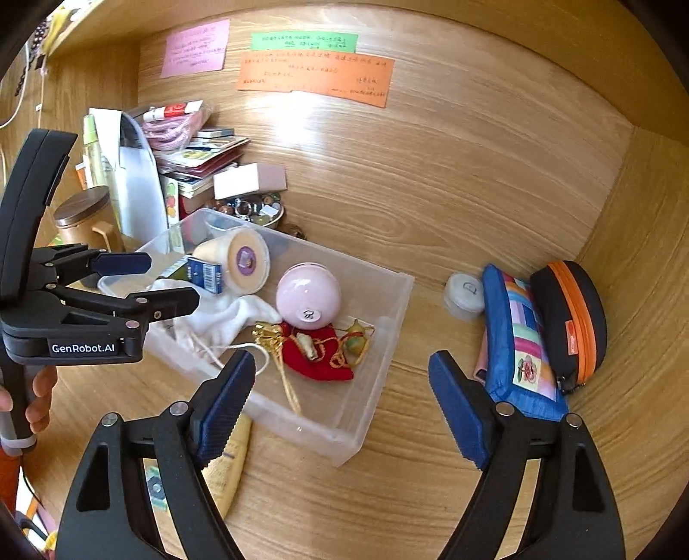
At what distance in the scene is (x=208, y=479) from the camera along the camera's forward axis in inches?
5.03

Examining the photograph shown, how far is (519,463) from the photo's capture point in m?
0.045

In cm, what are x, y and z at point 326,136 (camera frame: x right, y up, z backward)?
(-1.8, 18.8, -29.7)

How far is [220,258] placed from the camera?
22.0cm

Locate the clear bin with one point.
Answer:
(379, 388)

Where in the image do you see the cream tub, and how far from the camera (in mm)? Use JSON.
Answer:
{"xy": [241, 263], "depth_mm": 242}

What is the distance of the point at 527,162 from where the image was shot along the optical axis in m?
0.231

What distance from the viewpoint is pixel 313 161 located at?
32.3cm

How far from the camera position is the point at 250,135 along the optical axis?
1.051 feet

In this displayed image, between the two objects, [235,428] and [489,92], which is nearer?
[235,428]

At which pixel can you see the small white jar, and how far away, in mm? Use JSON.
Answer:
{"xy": [464, 293], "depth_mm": 319}

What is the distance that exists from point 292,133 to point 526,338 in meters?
0.368

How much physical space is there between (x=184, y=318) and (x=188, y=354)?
46 millimetres

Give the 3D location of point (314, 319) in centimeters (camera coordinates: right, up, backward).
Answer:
(-2.2, -2.9, -23.0)

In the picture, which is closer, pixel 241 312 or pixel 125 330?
pixel 125 330

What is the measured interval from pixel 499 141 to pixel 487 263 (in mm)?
167

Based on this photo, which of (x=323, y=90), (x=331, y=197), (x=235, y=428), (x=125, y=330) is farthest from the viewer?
(x=331, y=197)

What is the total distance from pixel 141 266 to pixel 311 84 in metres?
0.277

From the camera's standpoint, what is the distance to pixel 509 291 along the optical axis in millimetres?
269

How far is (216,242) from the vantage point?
23.4 cm
